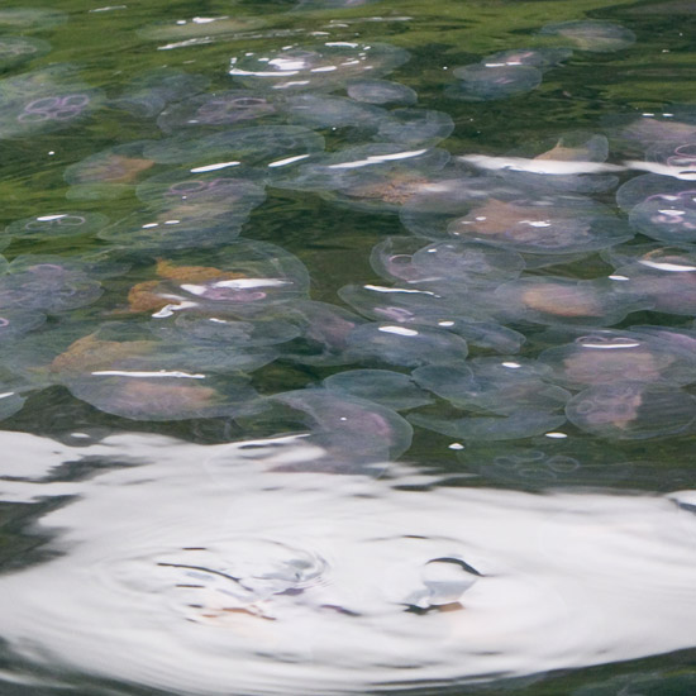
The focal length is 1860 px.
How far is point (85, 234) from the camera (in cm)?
227.0
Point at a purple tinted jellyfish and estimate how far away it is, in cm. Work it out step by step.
Position in the image: (492, 81)
Edge pixels: (447, 87), (540, 76)
Apparent size = √((540 − 447)² + (87 − 76)²) = 94 px
Physical size ≈ 13.1 cm
Distance from the camera = focal length × physical size / apparent size = 1860 × 13.1 / 94 = 259.2 cm
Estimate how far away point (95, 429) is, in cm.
192.3
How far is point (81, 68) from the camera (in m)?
2.715
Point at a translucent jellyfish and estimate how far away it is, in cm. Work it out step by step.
Position in the image: (161, 396)
Edge pixels: (67, 386), (252, 399)
Apparent size = √((252 − 67)² + (399 − 386)²) = 185 px
Physical size ≈ 19.5 cm
Distance from the camera = focal length × physical size / apparent size = 1860 × 19.5 / 185 = 196.1 cm
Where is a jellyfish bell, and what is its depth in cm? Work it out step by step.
Position in the image: (315, 66)
Edge pixels: (229, 74), (408, 56)
Apparent size = √((408 − 229)² + (74 − 56)²) = 180 px
Physical size ≈ 25.6 cm
Distance from the camera = focal length × physical size / apparent size = 1860 × 25.6 / 180 = 264.5 cm
